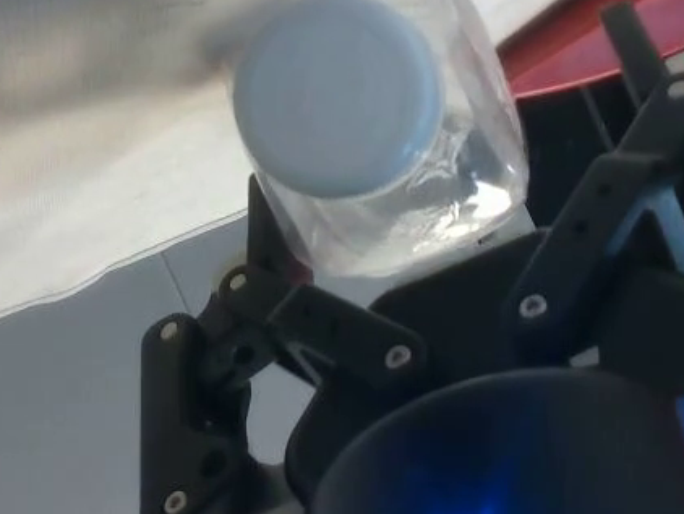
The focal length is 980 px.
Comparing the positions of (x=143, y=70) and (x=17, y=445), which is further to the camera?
(x=17, y=445)

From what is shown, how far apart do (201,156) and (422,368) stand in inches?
9.12

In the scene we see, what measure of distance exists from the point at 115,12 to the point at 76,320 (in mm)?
1038

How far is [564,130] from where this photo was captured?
2.186 m

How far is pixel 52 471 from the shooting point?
45.04 inches

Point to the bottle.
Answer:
(418, 169)

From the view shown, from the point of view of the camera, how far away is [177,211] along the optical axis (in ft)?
1.650

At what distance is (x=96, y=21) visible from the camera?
0.171m

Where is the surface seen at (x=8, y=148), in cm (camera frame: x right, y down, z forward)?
(-7.8, -2.5, 23.0)

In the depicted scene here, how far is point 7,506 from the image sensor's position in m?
1.128

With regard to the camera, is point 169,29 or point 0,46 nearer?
point 0,46

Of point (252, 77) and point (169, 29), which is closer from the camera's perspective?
point (252, 77)

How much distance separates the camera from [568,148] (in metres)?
2.183

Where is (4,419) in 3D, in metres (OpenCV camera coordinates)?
(-0.391, 0.188, 1.134)

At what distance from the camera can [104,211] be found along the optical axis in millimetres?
395

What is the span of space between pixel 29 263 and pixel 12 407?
73.9cm

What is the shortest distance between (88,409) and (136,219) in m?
0.747

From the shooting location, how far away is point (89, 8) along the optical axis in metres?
0.163
